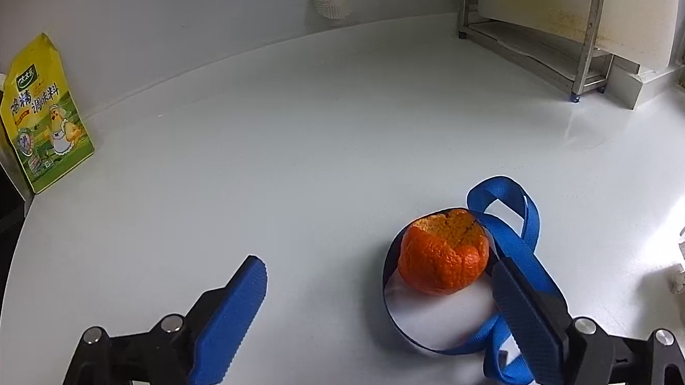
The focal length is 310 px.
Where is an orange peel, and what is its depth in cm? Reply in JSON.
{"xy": [442, 256], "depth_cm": 13.3}
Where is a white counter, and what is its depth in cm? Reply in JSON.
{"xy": [303, 149], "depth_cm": 24.7}
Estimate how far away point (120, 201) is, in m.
0.209
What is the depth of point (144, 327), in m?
0.131
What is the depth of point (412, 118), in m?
0.274
